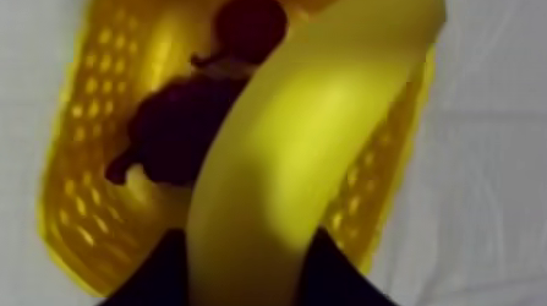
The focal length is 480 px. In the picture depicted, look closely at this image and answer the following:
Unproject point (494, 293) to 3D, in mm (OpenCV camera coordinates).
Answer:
(206, 131, 394)

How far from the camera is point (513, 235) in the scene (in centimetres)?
38.5

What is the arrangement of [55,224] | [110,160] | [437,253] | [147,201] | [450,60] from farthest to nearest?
[437,253]
[450,60]
[147,201]
[110,160]
[55,224]

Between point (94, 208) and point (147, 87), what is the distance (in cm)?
8.6

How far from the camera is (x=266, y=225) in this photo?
3.79 inches

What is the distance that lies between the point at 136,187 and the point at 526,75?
32.1 cm

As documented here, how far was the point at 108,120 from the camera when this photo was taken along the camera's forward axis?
10.35 inches

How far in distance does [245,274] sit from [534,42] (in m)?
0.363

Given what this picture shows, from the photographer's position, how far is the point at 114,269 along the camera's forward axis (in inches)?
9.65

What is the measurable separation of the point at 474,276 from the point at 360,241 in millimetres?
187

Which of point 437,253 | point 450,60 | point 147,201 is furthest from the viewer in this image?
point 437,253

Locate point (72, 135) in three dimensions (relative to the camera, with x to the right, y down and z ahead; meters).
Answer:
(-0.102, -0.009, 0.226)

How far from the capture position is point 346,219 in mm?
279

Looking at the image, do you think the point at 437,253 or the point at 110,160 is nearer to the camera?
the point at 110,160

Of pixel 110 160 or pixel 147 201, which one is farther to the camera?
pixel 147 201

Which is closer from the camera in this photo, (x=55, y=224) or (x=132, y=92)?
(x=55, y=224)

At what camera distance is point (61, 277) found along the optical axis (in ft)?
1.060

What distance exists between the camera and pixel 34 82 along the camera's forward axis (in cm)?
29.6

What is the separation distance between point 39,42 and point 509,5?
0.363m

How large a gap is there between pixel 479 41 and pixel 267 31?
0.179 metres

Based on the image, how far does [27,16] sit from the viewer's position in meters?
0.287

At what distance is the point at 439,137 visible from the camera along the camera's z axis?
1.159ft

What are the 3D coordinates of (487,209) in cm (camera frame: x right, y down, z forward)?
(18.2, 4.9, 37.4)
